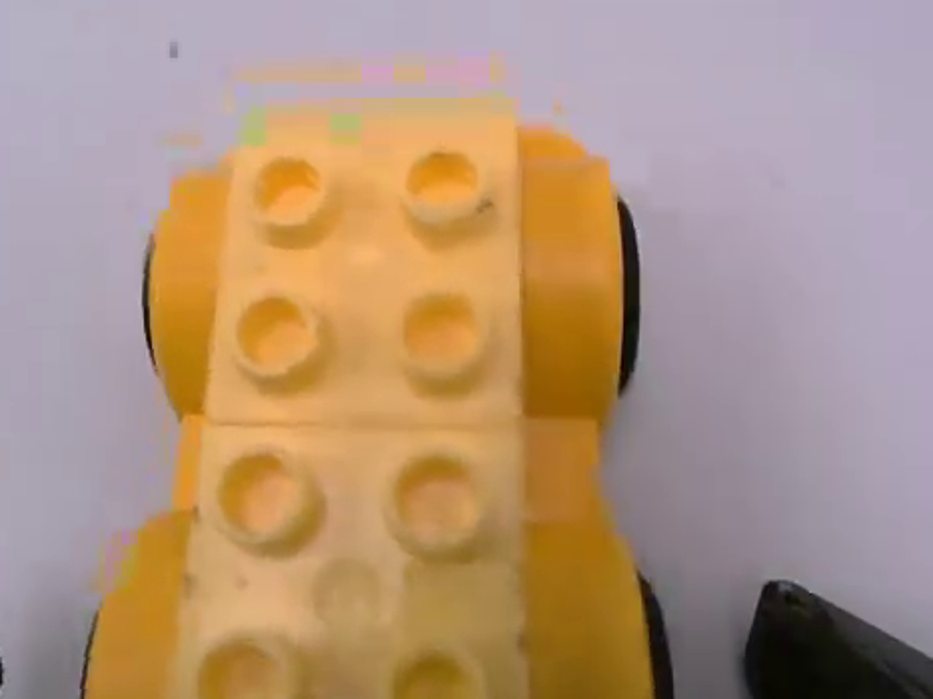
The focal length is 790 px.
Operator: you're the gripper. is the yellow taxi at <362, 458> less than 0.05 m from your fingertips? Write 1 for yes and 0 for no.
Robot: 1
